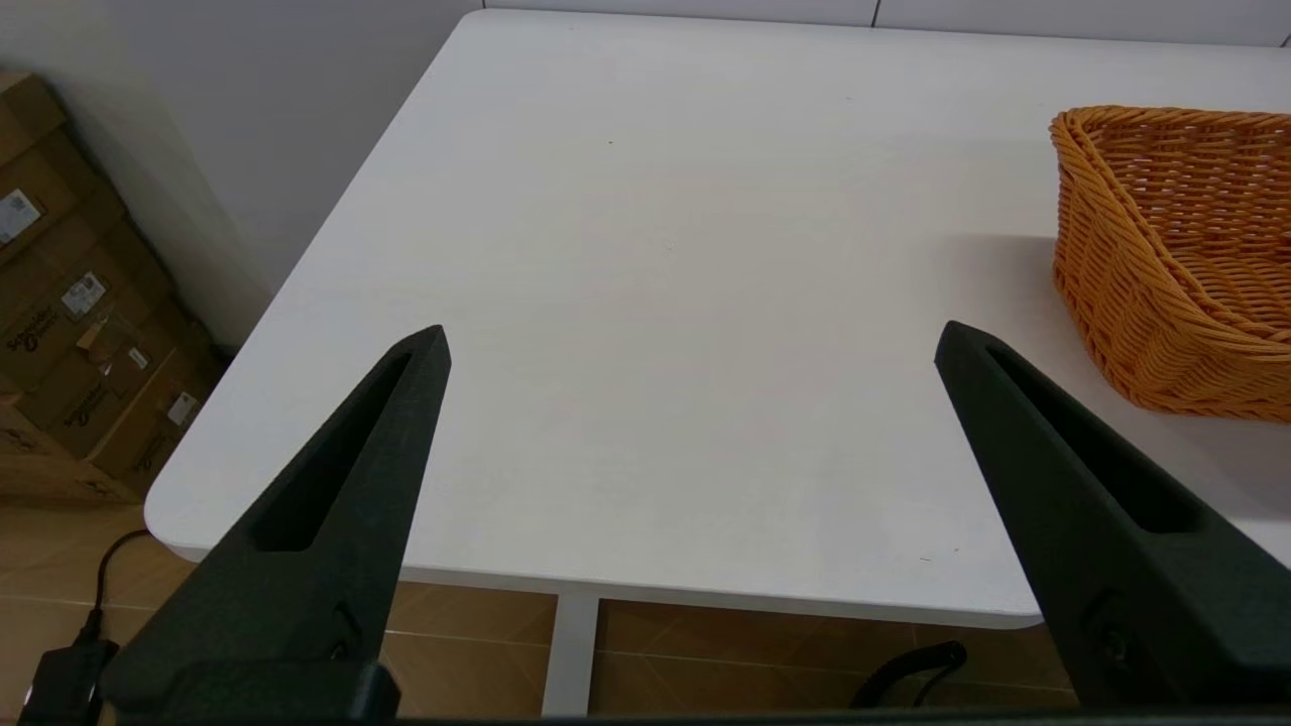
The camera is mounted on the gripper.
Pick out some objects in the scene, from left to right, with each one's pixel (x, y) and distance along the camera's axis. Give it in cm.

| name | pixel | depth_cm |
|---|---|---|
| brown cardboard box | [18, 436] | 96.7 |
| brown cardboard box | [33, 271] | 88.8 |
| brown cardboard box | [39, 477] | 108.7 |
| brown cardboard box | [46, 180] | 88.3 |
| brown cardboard box | [118, 275] | 101.3 |
| brown cardboard box | [143, 438] | 112.1 |
| brown wicker basket | [1173, 264] | 27.7 |

